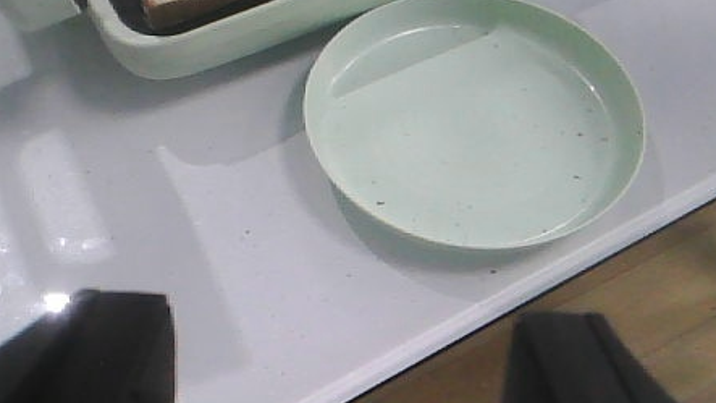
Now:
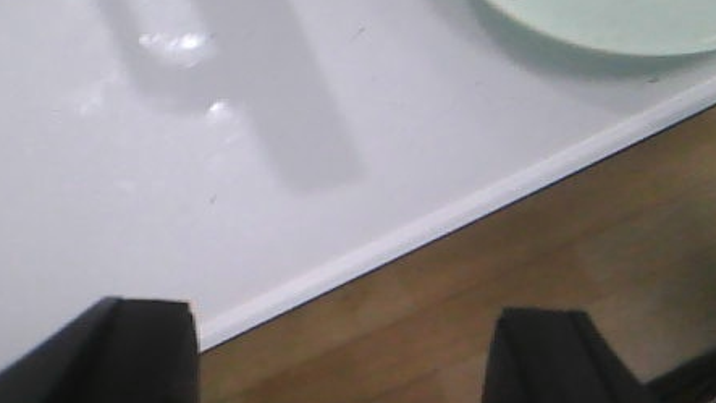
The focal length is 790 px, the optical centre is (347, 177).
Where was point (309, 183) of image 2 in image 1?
[200, 367]
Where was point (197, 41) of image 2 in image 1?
[98, 243]
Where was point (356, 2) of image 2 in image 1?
[244, 208]
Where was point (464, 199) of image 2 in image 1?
[343, 377]
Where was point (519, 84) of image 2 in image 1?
[386, 275]
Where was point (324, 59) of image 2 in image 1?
[215, 255]
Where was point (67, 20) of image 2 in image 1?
out of view
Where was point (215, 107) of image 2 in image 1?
hidden
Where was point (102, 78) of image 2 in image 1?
[3, 276]
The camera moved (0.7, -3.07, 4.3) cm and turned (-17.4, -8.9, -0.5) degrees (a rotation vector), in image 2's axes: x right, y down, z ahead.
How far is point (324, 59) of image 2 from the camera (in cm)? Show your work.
In image 1: (215, 255)
Lens distortion: small
With the camera's turn undone = (215, 255) rotated by (17.4, 8.9, 0.5) degrees = (339, 12)
Parallax in y = 12 - 59 = -47 px
Pixels from centre = 12 - 177 = -165 px
Depth = (focal length × move down - pixels from centre × move ahead) / parallax = (790 × (-3.07) - (-165) × 4.3) / (-47) = (-2425.3 - (-709.5)) / (-47) = -1715.8 / (-47) = 36.5 cm
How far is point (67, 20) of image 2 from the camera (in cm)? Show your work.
In image 1: out of view, so can't triangulate
Depth by eye ≈ 38.4 cm
